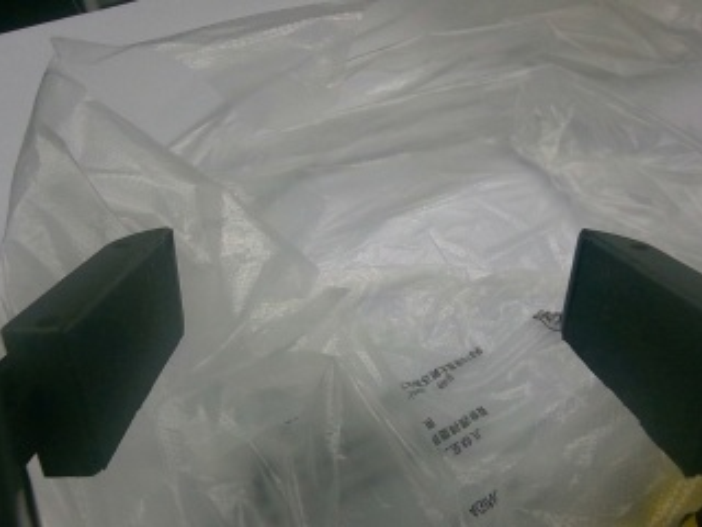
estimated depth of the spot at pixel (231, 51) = 337 mm
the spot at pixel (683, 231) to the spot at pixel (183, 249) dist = 210 mm
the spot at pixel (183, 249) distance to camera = 143 mm
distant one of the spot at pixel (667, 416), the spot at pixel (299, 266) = the spot at pixel (299, 266)
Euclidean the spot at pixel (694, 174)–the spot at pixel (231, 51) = 295 mm
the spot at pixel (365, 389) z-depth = 143 mm
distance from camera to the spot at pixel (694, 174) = 243 mm
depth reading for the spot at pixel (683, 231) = 213 mm
